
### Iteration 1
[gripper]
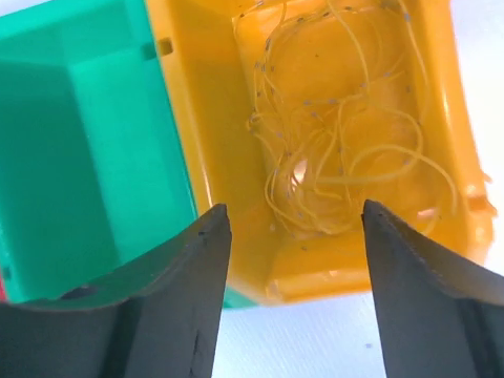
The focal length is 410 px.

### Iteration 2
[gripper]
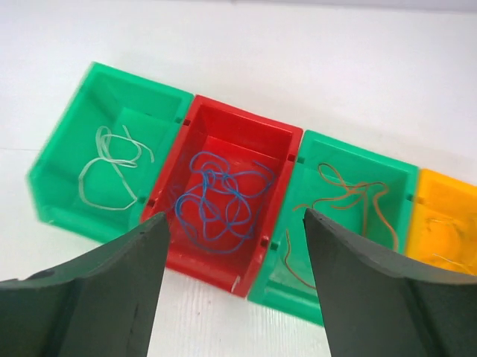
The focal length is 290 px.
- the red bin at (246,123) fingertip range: 177 millimeters
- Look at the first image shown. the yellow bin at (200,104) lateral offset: Left: 44 millimeters
